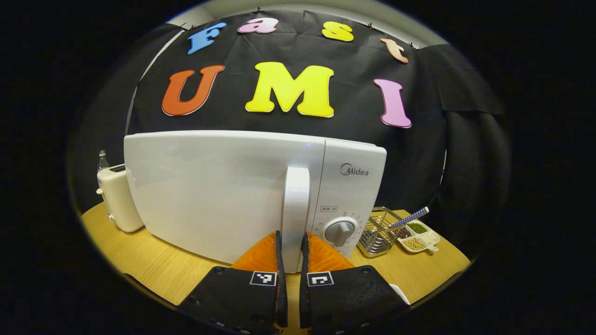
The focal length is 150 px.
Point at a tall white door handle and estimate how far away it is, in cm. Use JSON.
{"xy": [295, 209], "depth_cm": 12.5}
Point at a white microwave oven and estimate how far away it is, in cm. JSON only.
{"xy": [223, 190], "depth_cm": 15.6}
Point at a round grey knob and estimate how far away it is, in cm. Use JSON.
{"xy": [341, 231], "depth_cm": 15.9}
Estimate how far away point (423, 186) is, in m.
0.651
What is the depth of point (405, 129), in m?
0.601
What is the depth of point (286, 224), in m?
0.128
